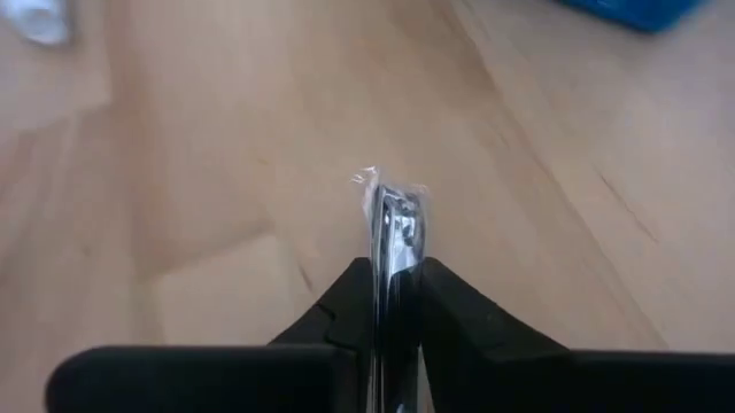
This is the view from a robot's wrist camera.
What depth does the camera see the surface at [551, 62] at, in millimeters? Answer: About 136 millimeters
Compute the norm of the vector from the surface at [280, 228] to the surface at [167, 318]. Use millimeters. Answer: About 43 millimeters
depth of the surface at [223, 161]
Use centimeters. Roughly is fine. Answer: About 13 centimeters
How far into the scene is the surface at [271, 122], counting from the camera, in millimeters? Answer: About 136 millimeters
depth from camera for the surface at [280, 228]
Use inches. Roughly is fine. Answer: About 5 inches
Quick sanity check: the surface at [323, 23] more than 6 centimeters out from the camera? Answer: Yes
